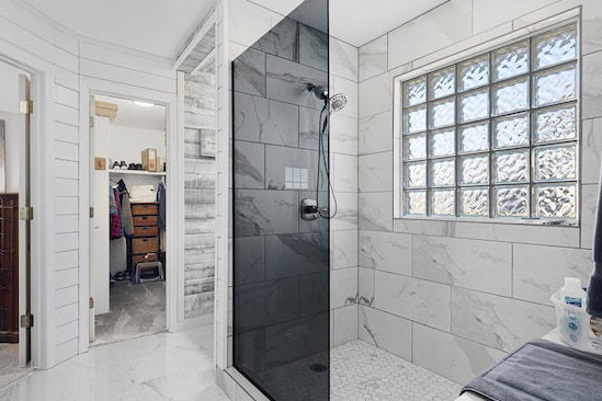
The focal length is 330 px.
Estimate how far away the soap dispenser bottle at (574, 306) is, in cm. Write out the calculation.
Edges: (572, 277), (572, 345)
True span ≈ 28.9 cm
Apparent span = 345 - 277 = 68 px
Distance from the camera = focal length * true span / apparent span = 330 * 28.9 / 68 = 140.2 cm
